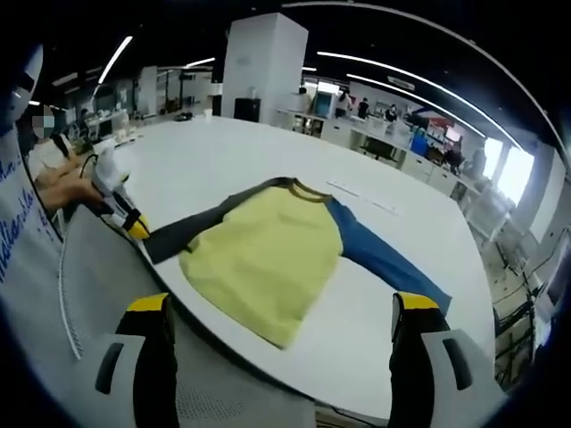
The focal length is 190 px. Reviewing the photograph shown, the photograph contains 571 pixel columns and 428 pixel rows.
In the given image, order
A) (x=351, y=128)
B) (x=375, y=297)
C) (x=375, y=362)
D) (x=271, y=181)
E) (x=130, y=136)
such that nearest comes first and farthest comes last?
(x=375, y=362)
(x=375, y=297)
(x=271, y=181)
(x=130, y=136)
(x=351, y=128)

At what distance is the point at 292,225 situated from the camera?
43.3 cm

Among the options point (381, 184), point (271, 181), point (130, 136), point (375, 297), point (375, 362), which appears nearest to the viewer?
point (375, 362)

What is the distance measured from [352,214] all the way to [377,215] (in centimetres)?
10.7

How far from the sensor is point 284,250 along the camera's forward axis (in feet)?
1.205

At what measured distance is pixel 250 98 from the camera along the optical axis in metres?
2.543

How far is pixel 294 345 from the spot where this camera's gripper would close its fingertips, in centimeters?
16.1

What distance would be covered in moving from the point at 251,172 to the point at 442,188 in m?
2.422

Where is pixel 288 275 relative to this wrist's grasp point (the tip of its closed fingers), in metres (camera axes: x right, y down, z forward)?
(0.000, 0.052, 0.192)

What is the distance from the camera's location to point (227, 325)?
23.1 cm

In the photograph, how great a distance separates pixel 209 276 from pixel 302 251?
0.185 metres

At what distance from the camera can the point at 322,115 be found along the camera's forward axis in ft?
7.552

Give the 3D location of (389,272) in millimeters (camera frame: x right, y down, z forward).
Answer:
(232, 126, 346)

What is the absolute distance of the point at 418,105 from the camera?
4.268m

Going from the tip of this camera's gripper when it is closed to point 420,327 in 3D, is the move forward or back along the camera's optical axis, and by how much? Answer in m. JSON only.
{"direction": "back", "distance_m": 0.067}

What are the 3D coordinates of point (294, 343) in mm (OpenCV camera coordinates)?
(18, 185, 223)

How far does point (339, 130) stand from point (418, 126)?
436.8 cm

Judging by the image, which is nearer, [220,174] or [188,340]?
[188,340]

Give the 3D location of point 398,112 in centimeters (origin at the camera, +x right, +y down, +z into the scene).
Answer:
(394.3, -344.0, 482.0)

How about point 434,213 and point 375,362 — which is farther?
point 434,213

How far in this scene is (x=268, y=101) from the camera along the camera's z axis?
8.688 ft

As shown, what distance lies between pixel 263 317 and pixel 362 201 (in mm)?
488

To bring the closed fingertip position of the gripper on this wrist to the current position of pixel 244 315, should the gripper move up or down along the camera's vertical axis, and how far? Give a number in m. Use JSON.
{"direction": "down", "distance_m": 0.095}

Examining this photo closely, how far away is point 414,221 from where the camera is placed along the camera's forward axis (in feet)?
1.752

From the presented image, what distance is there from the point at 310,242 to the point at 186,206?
316 mm

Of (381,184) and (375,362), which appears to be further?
(381,184)

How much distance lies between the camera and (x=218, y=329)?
0.224 m
